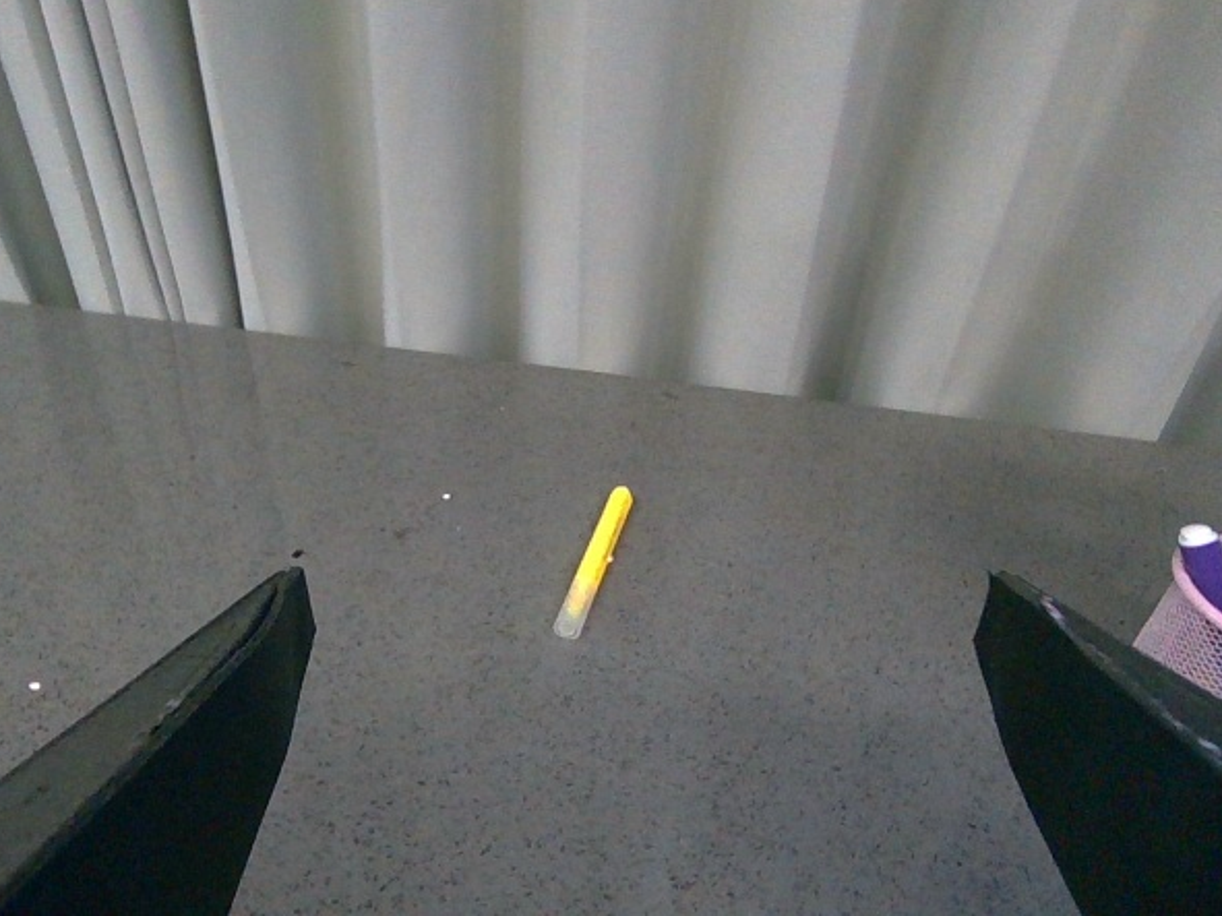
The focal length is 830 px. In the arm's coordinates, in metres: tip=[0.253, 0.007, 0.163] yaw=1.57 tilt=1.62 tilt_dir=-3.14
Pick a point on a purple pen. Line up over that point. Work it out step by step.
Purple pen: at (1198, 542)
Spot straight below the gripper: below the picture
Error right in the picture ~ 0.290 m
Error up in the picture ~ 0.231 m
Picture right, in the arm's axes = (cos(yaw), sin(yaw)) = (cos(1.57), sin(1.57)) = (0.001, 1.000)
Picture up, in the arm's axes = (-sin(yaw), cos(yaw)) = (-1.000, 0.001)
Move = error right * picture right + error up * picture up = 0.290 * (0.001, 1.000) + 0.231 * (-1.000, 0.001) = (-0.231, 0.290) m
Goal = tip + move = (0.253, 0.007) + (-0.231, 0.290) = (0.022, 0.297) m
Length of the move = sqrt((-0.231)**2 + 0.290**2) = 0.371 m
Already lined up (within 0.02 m)? 0.371 >= 0.02, so no
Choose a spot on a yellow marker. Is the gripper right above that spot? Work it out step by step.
Yellow marker: at (596, 559)
Spot straight below the gripper: below the picture
Error right in the picture ~ 0.019 m
Error up in the picture ~ 0.323 m
Picture right, in the arm's axes = (cos(yaw), sin(yaw)) = (cos(1.57), sin(1.57)) = (0.001, 1.000)
Picture up, in the arm's axes = (-sin(yaw), cos(yaw)) = (-1.000, 0.001)
Move = error right * picture right + error up * picture up = 0.019 * (0.001, 1.000) + 0.323 * (-1.000, 0.001) = (-0.323, 0.019) m
Goal = tip + move = (0.253, 0.007) + (-0.323, 0.019) = (-0.070, 0.026) m
Length of the move = sqrt((-0.323)**2 + 0.019**2) = 0.324 m
Lined up (within 0.02 m)? 0.324 >= 0.02, so no
